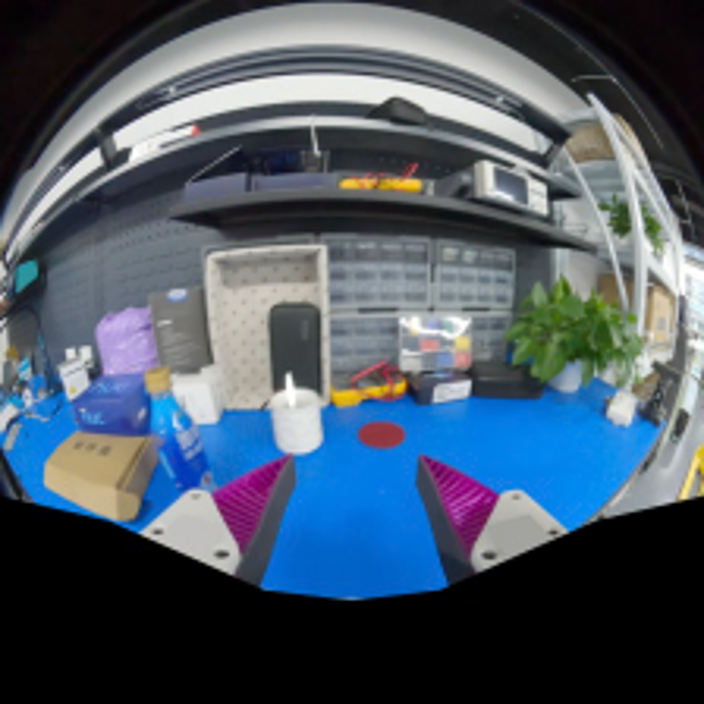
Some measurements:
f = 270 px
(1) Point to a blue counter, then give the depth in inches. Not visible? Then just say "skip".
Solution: column 347, row 504, 13.5 in
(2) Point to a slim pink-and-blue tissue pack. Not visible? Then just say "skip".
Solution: skip
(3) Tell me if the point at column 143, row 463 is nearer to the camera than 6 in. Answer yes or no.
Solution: no
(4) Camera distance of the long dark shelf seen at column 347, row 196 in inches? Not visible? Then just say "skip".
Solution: 17.7 in
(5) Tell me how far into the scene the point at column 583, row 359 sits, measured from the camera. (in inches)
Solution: 19.4 in
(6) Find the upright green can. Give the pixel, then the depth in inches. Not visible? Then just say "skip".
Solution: skip
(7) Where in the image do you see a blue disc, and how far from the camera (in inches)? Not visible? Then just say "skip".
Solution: skip
